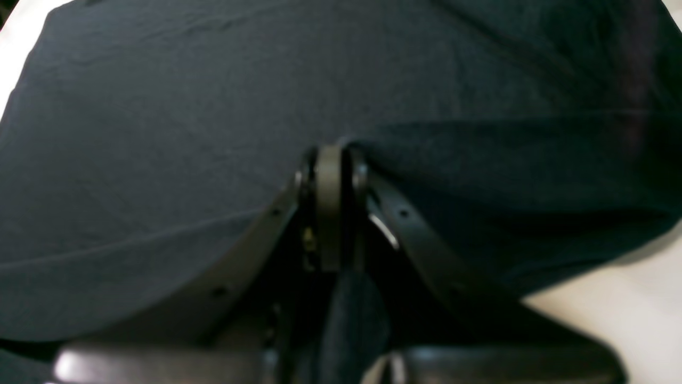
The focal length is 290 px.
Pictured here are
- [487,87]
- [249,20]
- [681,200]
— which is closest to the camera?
[681,200]

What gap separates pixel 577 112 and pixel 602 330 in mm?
123

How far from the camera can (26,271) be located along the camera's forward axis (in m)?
0.240

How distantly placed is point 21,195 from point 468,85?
41.3cm

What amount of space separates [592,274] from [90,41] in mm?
530

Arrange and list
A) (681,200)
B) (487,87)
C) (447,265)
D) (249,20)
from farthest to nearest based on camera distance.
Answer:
(249,20) > (487,87) > (681,200) > (447,265)

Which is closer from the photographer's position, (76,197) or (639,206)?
(639,206)

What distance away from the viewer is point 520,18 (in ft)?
0.740

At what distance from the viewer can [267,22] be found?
29.1 centimetres

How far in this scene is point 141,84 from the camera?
0.980ft

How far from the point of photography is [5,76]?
14.31 inches

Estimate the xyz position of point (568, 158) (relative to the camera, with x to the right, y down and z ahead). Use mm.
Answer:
(131, -20, 167)

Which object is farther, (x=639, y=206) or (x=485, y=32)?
(x=485, y=32)

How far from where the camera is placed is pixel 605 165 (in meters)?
0.162

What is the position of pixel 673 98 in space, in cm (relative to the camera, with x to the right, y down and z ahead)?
(20.8, -5.9, 17.9)

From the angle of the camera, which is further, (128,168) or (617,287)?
(128,168)

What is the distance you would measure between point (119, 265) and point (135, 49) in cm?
24.5

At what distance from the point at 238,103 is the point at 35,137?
237 mm

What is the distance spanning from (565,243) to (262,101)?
0.774 feet

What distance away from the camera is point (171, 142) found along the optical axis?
0.260 meters

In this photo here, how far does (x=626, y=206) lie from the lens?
14.8 cm

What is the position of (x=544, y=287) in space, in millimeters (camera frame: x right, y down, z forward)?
(101, 48, 145)

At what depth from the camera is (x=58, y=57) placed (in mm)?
353
